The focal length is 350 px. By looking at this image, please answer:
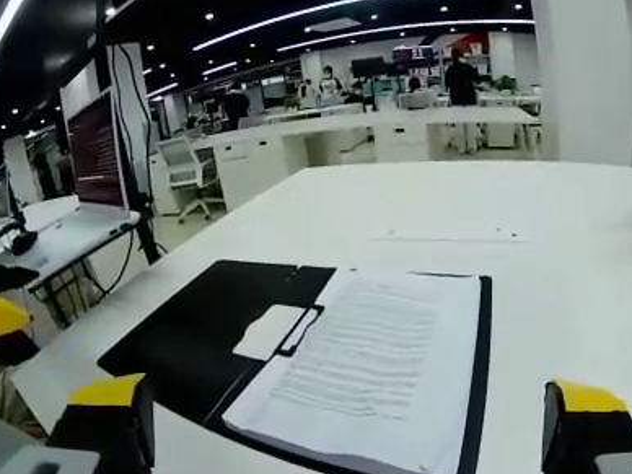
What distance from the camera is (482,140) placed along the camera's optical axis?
14.536ft

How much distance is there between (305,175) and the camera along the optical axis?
47.13 inches

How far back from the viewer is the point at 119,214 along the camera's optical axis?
22.80 inches

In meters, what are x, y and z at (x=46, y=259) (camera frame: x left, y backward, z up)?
(0.499, -0.490, -0.041)

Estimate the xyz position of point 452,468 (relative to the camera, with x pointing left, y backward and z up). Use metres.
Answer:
(-0.099, -0.201, -0.175)

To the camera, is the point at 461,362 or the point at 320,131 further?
the point at 320,131

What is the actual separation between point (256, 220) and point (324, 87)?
5342 mm

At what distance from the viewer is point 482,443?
22.1 centimetres

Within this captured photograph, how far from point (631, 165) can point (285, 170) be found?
295.9 centimetres

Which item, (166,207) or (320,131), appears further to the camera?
(166,207)

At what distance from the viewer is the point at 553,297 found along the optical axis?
36.1cm

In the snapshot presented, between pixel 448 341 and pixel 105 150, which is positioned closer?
pixel 448 341

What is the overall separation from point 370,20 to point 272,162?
15.302 ft

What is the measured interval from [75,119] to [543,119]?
10.547ft

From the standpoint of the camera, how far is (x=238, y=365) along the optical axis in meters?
0.37

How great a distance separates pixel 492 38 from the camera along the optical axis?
516.9cm

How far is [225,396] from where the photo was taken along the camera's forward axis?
0.33m
